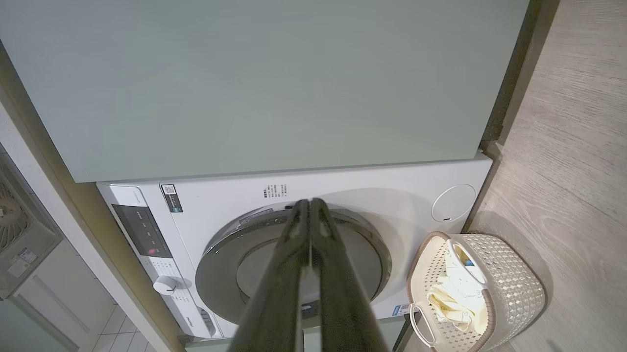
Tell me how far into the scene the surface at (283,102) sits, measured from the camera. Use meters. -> 0.392 meters
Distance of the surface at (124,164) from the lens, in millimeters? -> 403 millimeters
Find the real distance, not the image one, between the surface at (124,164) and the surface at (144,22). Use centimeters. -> 23.1 centimeters
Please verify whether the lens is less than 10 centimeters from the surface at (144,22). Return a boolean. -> false
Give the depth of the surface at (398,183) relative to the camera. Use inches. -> 20.1 inches
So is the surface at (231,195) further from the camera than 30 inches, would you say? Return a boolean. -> false
